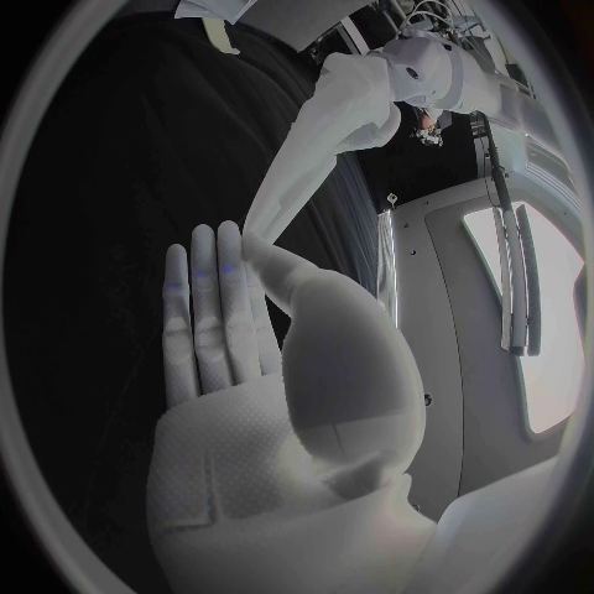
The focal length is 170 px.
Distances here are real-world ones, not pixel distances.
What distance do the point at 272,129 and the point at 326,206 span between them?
483mm

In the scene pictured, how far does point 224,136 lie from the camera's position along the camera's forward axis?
1.481ft

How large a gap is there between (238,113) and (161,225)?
0.509 metres

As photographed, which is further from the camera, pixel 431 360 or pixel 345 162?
pixel 345 162

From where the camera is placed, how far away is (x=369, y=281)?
1516 mm

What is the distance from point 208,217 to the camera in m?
0.401

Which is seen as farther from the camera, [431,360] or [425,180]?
[425,180]

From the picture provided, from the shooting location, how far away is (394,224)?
2.135 m

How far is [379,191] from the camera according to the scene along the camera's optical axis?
2.270 meters

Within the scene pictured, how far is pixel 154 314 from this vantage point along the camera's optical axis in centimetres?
28.1

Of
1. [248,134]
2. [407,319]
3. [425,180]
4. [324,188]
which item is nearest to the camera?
[248,134]

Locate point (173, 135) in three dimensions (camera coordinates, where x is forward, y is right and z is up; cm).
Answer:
(31.8, -33.7, 36.5)

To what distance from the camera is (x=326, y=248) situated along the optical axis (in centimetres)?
90.2

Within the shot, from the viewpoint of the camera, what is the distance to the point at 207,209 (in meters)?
0.400

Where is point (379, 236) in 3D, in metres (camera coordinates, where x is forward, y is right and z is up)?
(2.146, 1.241, 0.676)

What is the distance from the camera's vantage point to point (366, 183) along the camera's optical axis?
7.279 ft

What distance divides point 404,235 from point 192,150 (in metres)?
2.371

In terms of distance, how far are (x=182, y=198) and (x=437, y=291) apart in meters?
1.880

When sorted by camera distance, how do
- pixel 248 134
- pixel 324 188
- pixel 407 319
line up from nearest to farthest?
pixel 248 134
pixel 324 188
pixel 407 319

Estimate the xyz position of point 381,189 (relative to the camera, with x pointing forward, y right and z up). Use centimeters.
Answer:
(224.0, 142.3, 135.4)

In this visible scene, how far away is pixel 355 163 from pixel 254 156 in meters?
1.889

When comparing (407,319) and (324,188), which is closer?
(324,188)

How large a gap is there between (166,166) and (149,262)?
213 millimetres
